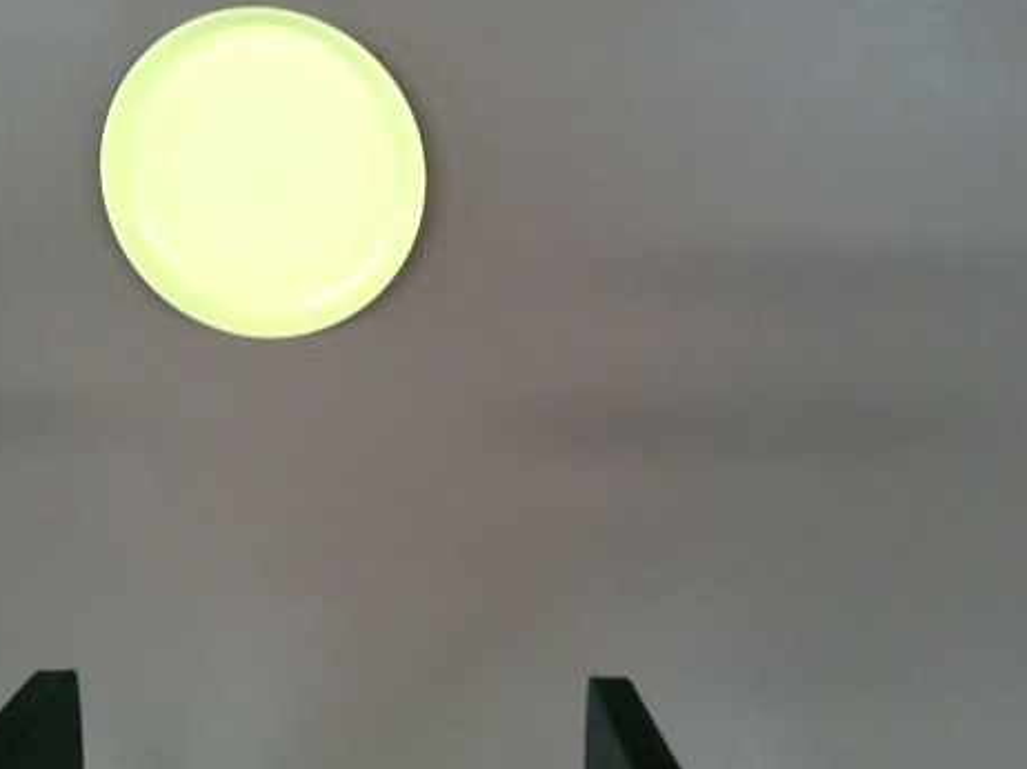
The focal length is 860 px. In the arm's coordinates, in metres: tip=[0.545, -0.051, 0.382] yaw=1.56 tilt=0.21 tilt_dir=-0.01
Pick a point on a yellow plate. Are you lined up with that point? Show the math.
Yellow plate: at (267, 174)
Where the gripper would land: (373, 286)
Gap right in the picture ≈ -0.061 m
Gap up in the picture ≈ 0.065 m
Picture right, in the arm's axes = (cos(yaw), sin(yaw)) = (cos(1.56), sin(1.56)) = (0.011, 1.000)
Picture up, in the arm's axes = (-sin(yaw), cos(yaw)) = (-1.000, 0.011)
Move = gap right × picture right + gap up × picture up = -0.061 × (0.011, 1.000) + 0.065 × (-1.000, 0.011) = (-0.066, -0.060) m
New position = tip + move = (0.545, -0.051) + (-0.066, -0.060) = (0.479, -0.111) m
Distance to move = √((-0.066)² + (-0.060)²) = 0.089 m
Lined up (within 0.02 m)? 0.089 ≥ 0.02, so no
